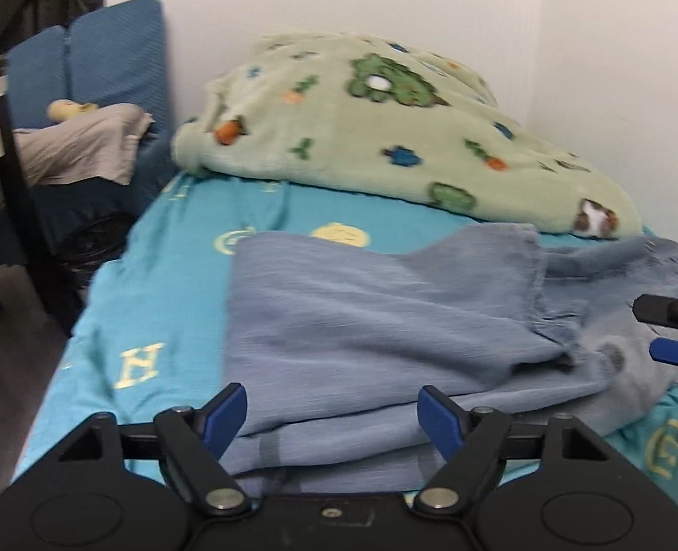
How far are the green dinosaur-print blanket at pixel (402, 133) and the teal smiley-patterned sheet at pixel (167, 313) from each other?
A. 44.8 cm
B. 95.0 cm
A. 44.8 cm
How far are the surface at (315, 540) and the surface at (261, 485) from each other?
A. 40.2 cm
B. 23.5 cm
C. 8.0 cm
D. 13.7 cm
D. 13.7 cm
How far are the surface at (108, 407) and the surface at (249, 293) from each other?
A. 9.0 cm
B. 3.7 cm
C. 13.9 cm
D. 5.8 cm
C. 13.9 cm
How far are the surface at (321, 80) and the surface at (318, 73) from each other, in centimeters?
2.5 cm
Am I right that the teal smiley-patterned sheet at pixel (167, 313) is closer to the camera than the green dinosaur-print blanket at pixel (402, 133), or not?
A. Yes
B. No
A. Yes
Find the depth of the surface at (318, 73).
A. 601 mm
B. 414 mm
A. 601 mm
